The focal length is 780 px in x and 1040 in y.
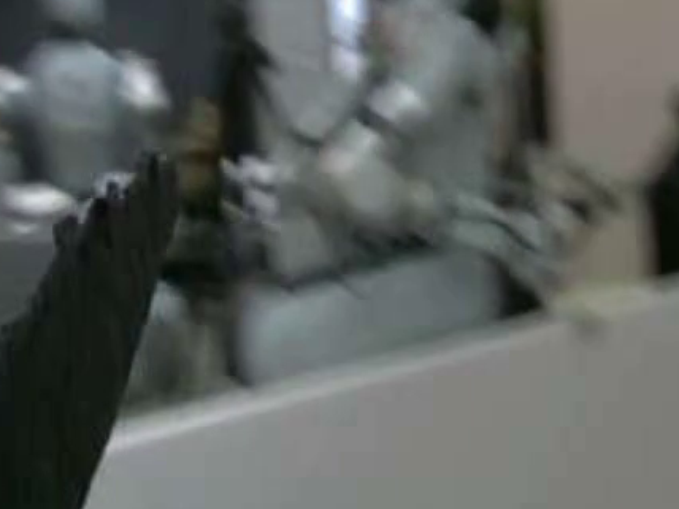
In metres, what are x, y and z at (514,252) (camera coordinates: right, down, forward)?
(0.328, -0.002, 1.412)

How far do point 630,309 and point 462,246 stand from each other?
46.6 centimetres

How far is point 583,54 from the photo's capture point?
226.0 cm

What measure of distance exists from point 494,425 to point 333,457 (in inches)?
8.41

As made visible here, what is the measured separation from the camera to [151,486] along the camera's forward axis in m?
0.828

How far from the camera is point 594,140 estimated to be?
89.51 inches

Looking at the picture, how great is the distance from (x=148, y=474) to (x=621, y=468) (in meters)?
0.623

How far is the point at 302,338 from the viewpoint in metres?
1.398

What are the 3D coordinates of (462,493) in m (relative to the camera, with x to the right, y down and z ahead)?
(0.154, 0.222, 0.957)

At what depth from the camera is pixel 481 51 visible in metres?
1.355

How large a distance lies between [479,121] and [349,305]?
0.352 m

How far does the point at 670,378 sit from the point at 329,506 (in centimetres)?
52.0

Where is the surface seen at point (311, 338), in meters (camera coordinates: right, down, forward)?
(-0.045, 0.111, 1.404)

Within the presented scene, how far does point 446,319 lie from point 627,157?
3.141 feet

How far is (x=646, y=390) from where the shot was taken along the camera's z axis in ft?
3.466

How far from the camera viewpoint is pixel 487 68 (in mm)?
1389

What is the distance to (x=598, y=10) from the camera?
2156mm

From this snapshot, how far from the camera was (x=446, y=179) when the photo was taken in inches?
55.16
